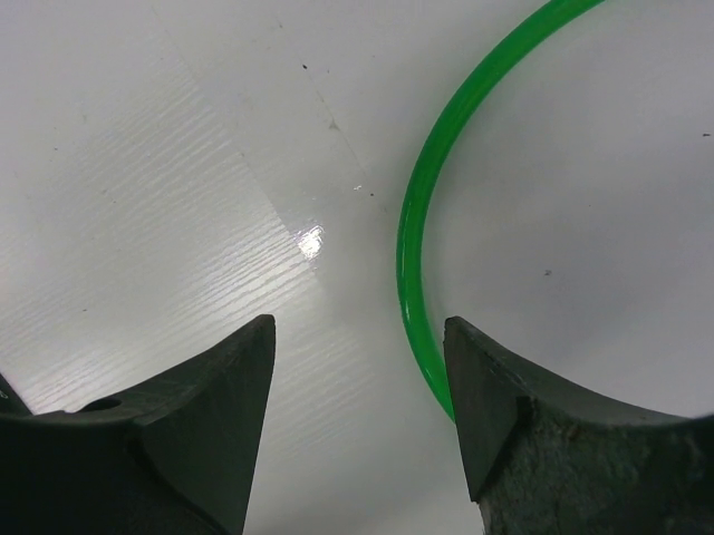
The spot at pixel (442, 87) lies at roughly 20.4 cm from the camera.
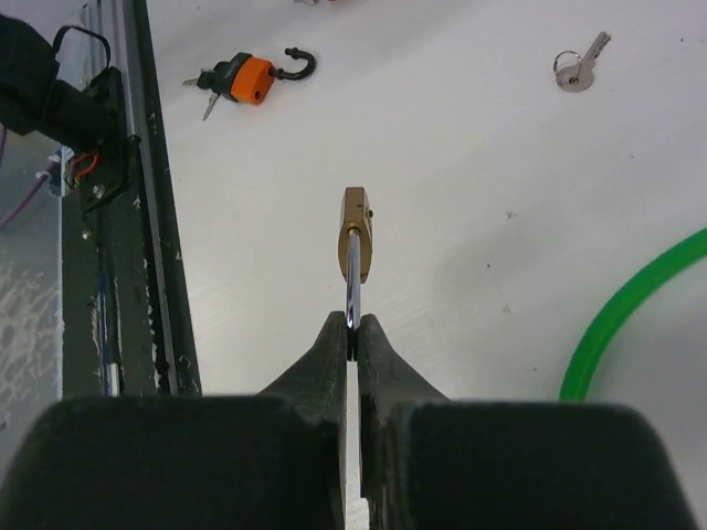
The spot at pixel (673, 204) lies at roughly 23.7 cm from the camera.
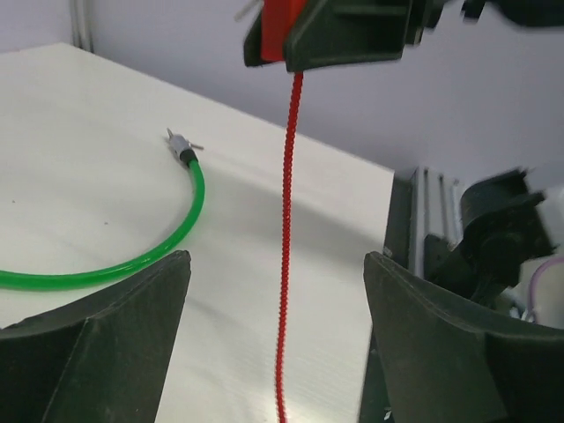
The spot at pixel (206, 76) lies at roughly 68.6 cm from the camera.
